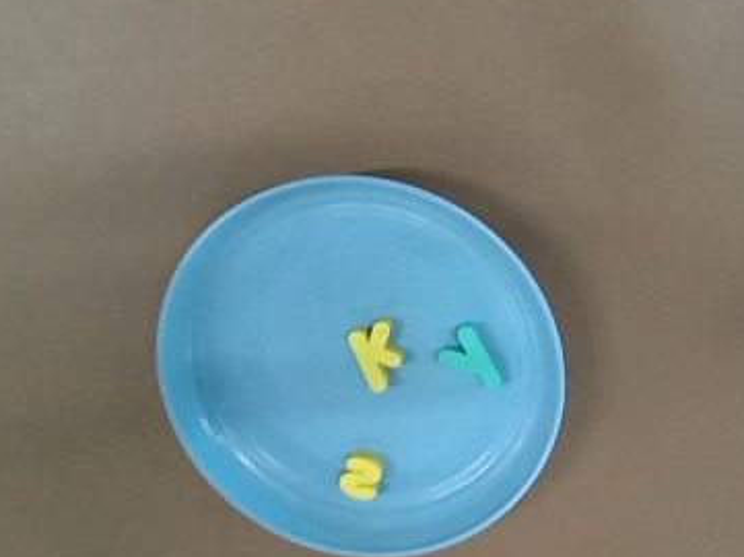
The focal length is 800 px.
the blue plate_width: 19.4 centimetres
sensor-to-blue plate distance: 38.1 centimetres
